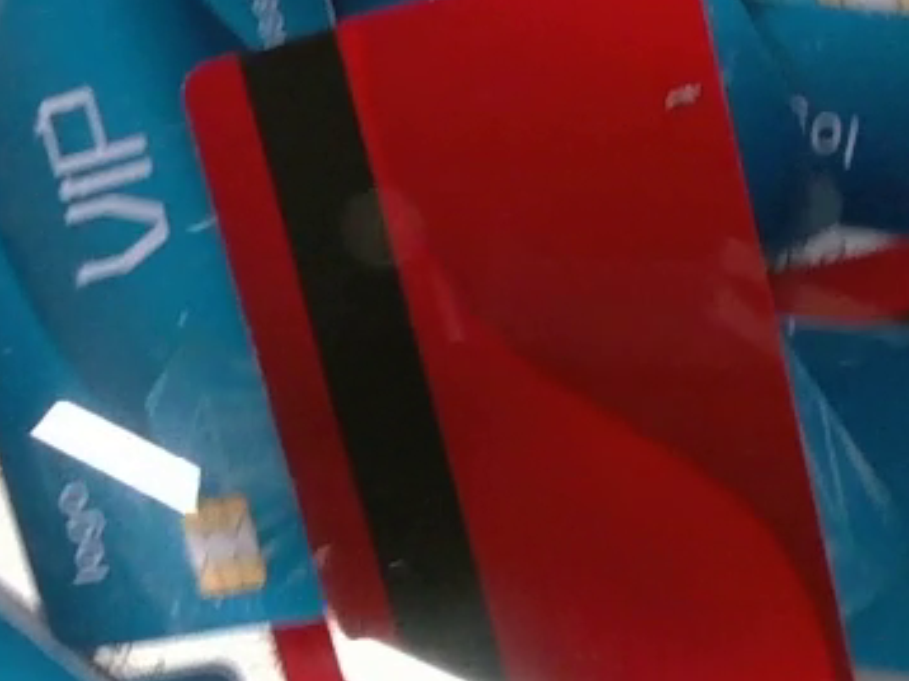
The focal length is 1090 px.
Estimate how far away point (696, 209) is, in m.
0.111
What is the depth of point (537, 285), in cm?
11.4
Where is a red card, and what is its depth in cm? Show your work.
Pixel: (514, 341)
Edge pixels: (282, 445), (777, 322)
Size in the image = √((777 − 282)² + (445 − 322)²) = 510 px
Real size ≈ 5.5 cm
Distance = focal length × real size / size in the image = 1090 × 5.5 / 510 = 11.8 cm
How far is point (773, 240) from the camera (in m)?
0.111
